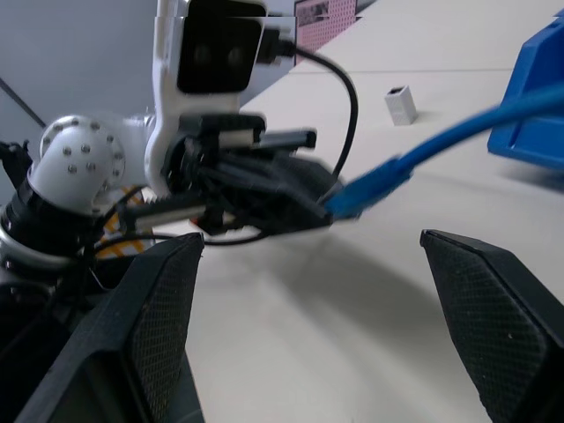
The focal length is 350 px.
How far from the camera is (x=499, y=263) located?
72 millimetres

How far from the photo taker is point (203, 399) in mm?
222

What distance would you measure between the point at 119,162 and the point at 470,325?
22.4 cm

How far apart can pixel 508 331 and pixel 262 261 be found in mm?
234

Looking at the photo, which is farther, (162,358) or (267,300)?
(267,300)

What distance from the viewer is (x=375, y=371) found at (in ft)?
0.599

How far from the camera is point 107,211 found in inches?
10.05

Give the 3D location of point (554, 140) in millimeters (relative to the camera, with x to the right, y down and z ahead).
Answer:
(152, -40, 188)

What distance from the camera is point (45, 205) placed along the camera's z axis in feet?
0.769

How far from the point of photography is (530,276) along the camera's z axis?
0.068 meters

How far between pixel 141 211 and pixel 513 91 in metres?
0.221

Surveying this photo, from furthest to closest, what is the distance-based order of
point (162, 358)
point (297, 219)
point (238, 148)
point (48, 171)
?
point (48, 171), point (238, 148), point (297, 219), point (162, 358)

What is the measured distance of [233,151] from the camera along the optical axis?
0.552ft

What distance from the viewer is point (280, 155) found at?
159mm

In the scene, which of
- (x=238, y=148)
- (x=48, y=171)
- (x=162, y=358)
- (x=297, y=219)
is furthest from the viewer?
(x=48, y=171)

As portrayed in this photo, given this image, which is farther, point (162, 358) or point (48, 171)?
point (48, 171)

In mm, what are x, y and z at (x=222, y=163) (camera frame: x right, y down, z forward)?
(-26, -23, 161)

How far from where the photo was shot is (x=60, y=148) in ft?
0.717

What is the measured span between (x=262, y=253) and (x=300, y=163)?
16.3cm

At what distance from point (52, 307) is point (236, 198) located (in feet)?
0.700

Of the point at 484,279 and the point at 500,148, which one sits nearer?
the point at 484,279

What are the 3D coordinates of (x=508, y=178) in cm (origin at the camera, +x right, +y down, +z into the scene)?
(15.7, -2.3, 23.5)

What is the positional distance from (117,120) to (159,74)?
0.298 ft
